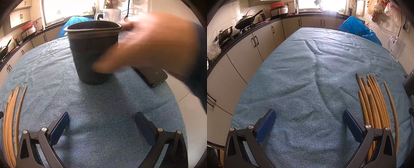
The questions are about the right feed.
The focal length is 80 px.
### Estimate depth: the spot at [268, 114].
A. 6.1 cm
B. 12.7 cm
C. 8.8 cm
C.

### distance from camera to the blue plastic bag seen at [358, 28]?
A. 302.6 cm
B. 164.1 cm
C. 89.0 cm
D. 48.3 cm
D.

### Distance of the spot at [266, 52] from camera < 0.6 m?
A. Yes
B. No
B.

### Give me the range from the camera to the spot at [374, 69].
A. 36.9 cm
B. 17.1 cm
B.

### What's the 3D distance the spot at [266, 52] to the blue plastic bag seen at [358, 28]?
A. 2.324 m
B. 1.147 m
B.

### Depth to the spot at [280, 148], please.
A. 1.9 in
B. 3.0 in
B.

